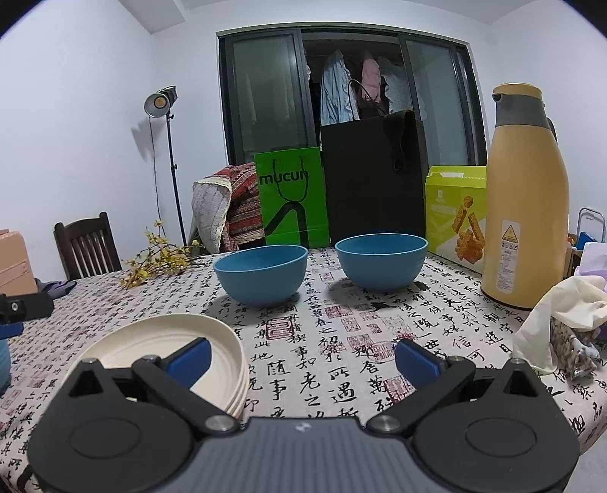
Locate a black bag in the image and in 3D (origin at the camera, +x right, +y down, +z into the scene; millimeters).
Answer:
(374, 175), at (170, -241, 645)

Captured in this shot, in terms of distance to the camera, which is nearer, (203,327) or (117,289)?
(203,327)

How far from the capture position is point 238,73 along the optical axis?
6.150 ft

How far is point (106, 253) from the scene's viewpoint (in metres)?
1.22

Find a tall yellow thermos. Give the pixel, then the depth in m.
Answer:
(526, 197), 0.270 m

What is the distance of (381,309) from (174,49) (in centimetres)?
260.8

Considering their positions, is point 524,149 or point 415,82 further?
point 415,82

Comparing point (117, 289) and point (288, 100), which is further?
point (288, 100)

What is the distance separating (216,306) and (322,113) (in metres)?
2.78

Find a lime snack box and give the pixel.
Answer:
(455,212)

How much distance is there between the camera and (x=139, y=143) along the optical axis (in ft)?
5.48

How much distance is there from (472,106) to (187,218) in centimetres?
281.4

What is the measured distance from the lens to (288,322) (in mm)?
384

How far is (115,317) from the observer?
0.46m

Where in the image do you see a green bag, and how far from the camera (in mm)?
(290, 201), 731 mm

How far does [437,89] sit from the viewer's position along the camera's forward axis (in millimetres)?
2045

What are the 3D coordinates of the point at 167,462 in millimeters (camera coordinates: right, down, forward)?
(-25, 35, 39)

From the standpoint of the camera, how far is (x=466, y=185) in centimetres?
45.1

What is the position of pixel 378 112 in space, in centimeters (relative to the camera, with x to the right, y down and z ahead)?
(80.3, -174.6, 262.9)

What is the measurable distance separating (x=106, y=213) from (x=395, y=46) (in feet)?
9.30

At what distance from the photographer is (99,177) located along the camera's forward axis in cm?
120.4
